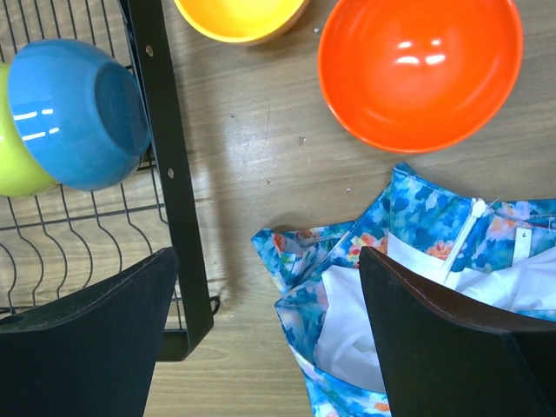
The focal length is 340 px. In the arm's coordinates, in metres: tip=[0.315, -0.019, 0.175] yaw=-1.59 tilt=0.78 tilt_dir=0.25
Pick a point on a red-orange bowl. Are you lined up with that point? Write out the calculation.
Red-orange bowl: pixel (421, 70)
Spot straight below the gripper: (318, 210)
Error right in the image ≈ 0.077 m
Error up in the image ≈ 0.105 m
Image right, in the arm's axes = (cos(yaw), sin(yaw)) = (cos(-1.59), sin(-1.59)) = (-0.019, -1.000)
Image up, in the arm's axes = (-sin(yaw), cos(yaw)) = (1.000, -0.019)
Move = error right · image right + error up · image up = 0.077 · (-0.019, -1.000) + 0.105 · (1.000, -0.019) = (0.104, -0.079) m
Target = tip + move = (0.315, -0.019) + (0.104, -0.079) = (0.419, -0.098) m
Distance to move = √(0.104² + (-0.079)²) = 0.131 m
Lined up (within 0.02 m)? 0.131 ≥ 0.02, so no
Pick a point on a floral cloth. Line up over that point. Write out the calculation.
Floral cloth: pixel (408, 218)
Spot straight below the gripper: (318, 210)
Error right in the image ≈ 0.071 m
Error up in the image ≈ 0.001 m
Image right, in the arm's axes = (cos(yaw), sin(yaw)) = (cos(-1.59), sin(-1.59)) = (-0.019, -1.000)
Image up, in the arm's axes = (-sin(yaw), cos(yaw)) = (1.000, -0.019)
Move = error right · image right + error up · image up = 0.071 · (-0.019, -1.000) + 0.001 · (1.000, -0.019) = (0.000, -0.071) m
Target = tip + move = (0.315, -0.019) + (0.000, -0.071) = (0.315, -0.090) m
Distance to move = √(0.000² + (-0.071)²) = 0.071 m
Lined up before moving (within 0.02 m)? 0.071 ≥ 0.02, so no
